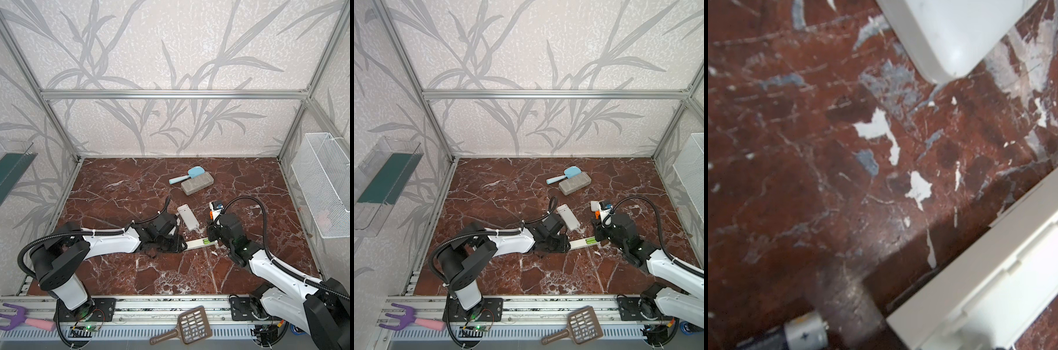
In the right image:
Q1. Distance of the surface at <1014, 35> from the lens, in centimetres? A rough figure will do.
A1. 11 cm

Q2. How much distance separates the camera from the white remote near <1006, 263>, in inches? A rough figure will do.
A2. 4 in

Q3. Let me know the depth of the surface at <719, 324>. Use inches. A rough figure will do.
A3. 3 in

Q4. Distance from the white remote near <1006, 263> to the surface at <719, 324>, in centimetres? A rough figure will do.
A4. 8 cm

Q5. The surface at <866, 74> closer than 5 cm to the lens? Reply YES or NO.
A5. NO

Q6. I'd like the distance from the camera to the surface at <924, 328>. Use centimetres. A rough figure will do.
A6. 8 cm

